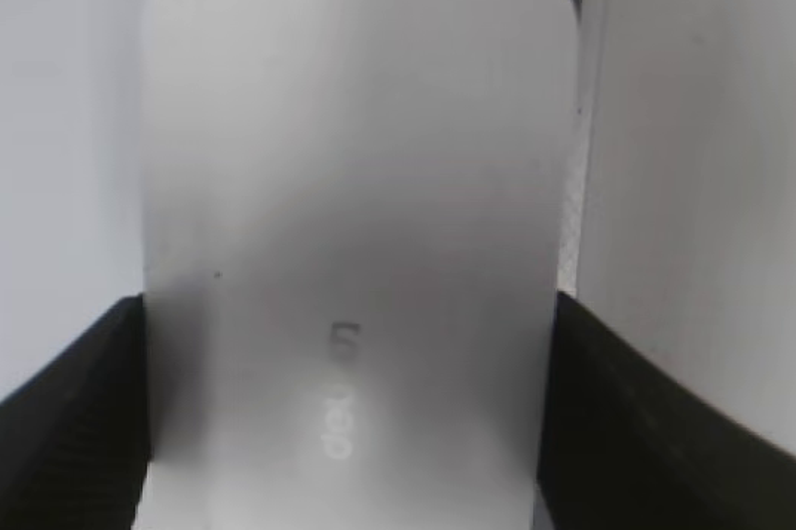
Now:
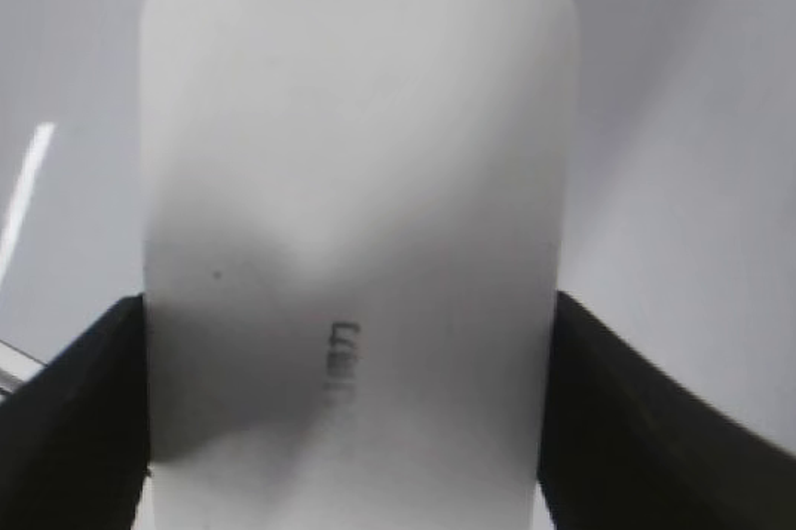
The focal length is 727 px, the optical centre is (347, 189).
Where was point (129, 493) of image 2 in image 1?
on the gripper
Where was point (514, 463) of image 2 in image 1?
moved
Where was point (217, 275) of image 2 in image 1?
moved
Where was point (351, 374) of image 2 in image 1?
moved
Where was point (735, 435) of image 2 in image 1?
on the gripper
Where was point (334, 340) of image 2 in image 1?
moved
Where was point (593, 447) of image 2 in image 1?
on the gripper
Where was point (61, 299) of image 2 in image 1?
out of view
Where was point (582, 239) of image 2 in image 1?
out of view
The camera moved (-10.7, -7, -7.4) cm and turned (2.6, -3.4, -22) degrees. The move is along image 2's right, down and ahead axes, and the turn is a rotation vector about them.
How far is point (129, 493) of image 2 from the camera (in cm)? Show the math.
In image 1: it moves with the camera, so can't triangulate
Depth by eye ≈ 10.2 cm
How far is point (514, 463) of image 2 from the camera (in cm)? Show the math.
In image 1: it moved, so can't triangulate
Depth by eye ≈ 10.7 cm
